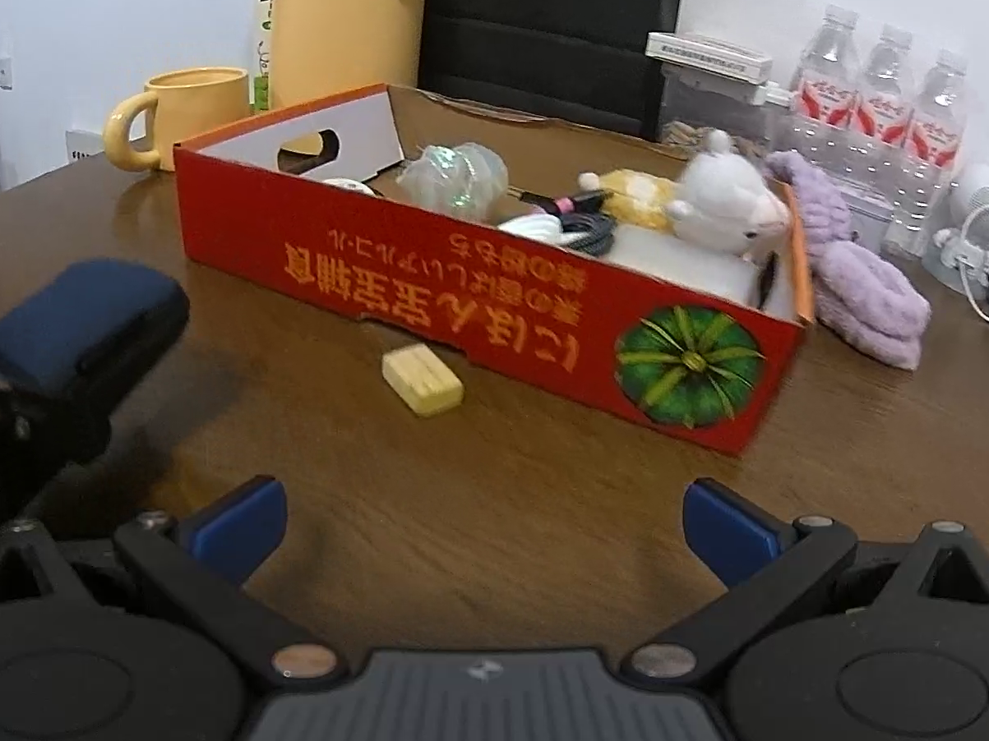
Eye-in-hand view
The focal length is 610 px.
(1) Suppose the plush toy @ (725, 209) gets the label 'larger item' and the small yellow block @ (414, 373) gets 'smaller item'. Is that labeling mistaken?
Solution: No
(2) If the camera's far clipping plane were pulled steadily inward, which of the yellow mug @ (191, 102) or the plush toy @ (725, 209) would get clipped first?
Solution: The yellow mug
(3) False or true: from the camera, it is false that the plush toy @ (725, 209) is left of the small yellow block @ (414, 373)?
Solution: True
